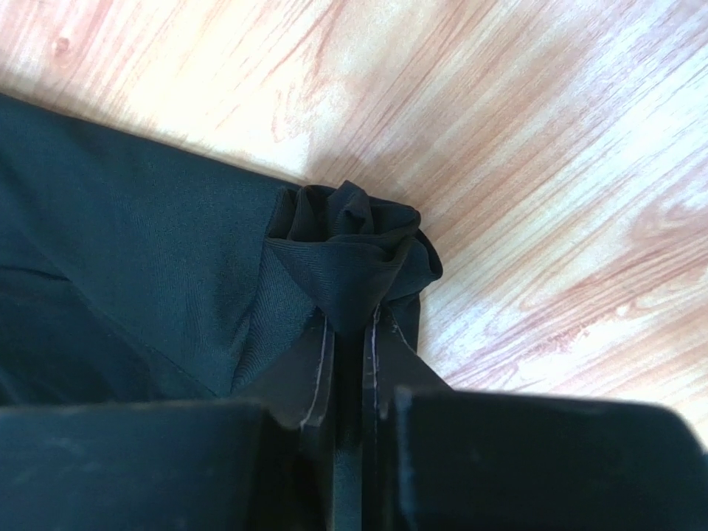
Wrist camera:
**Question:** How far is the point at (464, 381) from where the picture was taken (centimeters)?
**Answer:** About 17.7 centimetres

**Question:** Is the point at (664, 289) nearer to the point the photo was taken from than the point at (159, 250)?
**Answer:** Yes

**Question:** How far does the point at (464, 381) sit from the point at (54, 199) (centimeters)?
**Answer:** About 18.4 centimetres

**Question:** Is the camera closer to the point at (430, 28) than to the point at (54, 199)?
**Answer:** Yes

